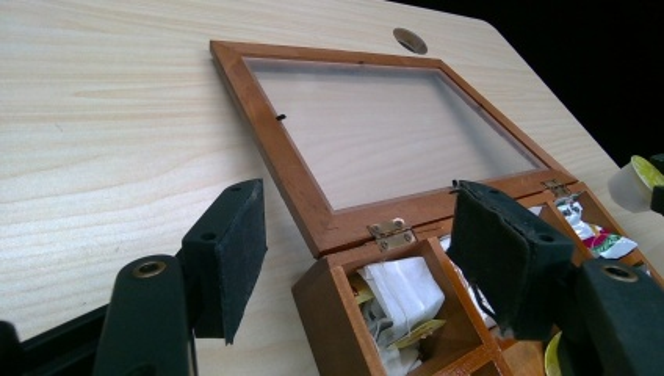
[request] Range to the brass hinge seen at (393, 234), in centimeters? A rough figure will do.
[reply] 18 cm
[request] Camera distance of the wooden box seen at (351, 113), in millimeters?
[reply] 297 mm
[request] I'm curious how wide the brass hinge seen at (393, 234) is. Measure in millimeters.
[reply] 14 mm
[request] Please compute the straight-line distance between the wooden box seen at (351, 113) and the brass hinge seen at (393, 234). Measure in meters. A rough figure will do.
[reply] 0.15 m
